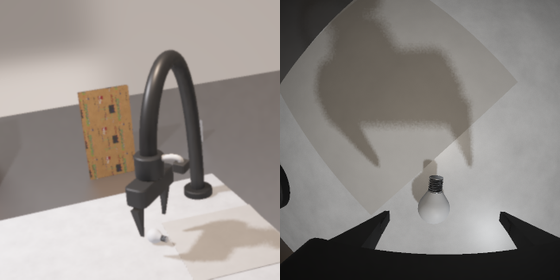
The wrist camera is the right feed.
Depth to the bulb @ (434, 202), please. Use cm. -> I'd estimate 18.8 cm.
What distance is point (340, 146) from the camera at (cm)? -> 22.8 cm, roughly.
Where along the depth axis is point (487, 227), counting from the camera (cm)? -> Roughly 21.7 cm.
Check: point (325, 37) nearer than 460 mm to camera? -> Yes
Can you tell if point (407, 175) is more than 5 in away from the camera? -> Yes
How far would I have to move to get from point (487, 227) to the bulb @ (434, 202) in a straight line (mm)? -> It comes to 98 mm.
